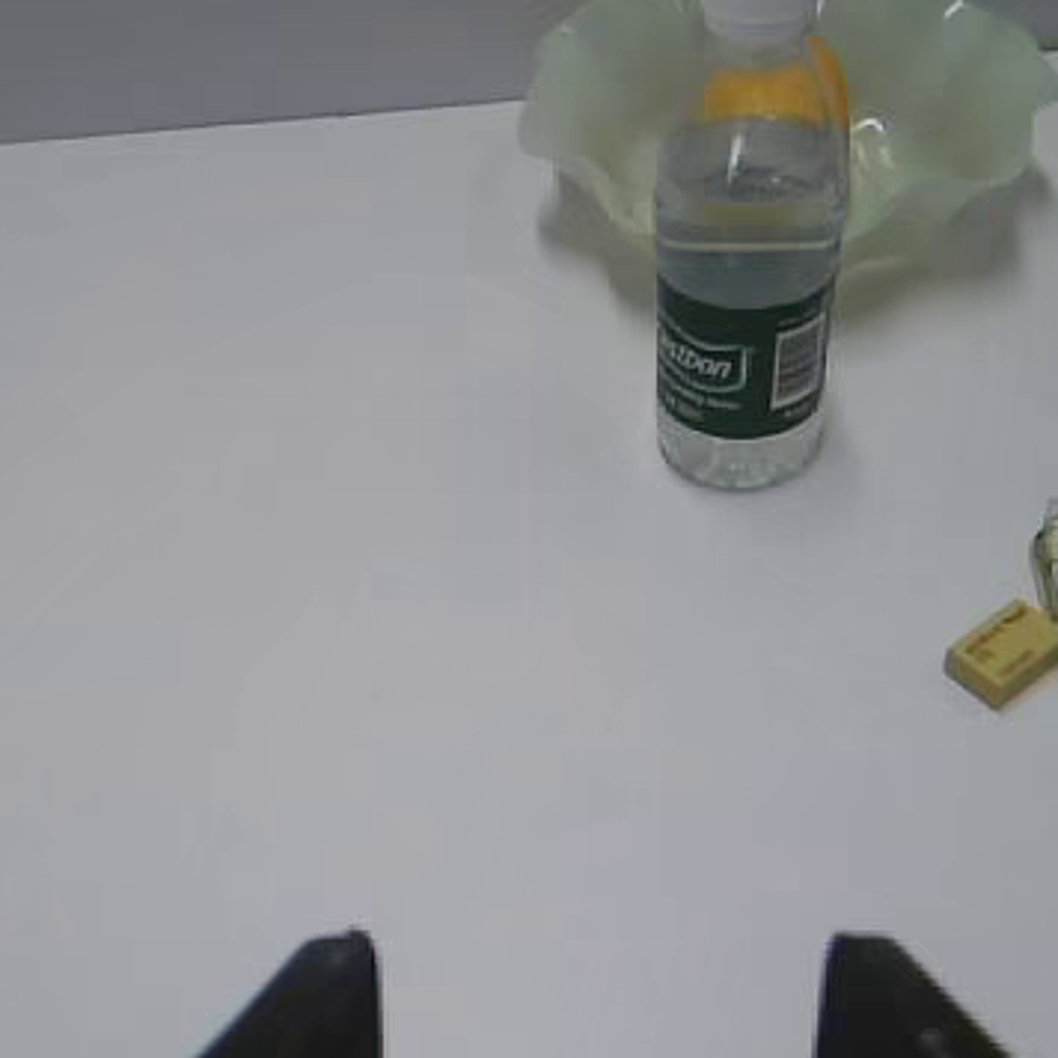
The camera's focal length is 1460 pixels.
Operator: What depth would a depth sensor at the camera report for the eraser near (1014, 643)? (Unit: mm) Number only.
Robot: 442
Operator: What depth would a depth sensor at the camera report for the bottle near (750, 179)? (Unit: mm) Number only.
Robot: 430
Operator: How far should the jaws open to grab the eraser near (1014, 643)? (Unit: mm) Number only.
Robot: 22
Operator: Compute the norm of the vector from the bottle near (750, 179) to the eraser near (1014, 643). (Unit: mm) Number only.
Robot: 159
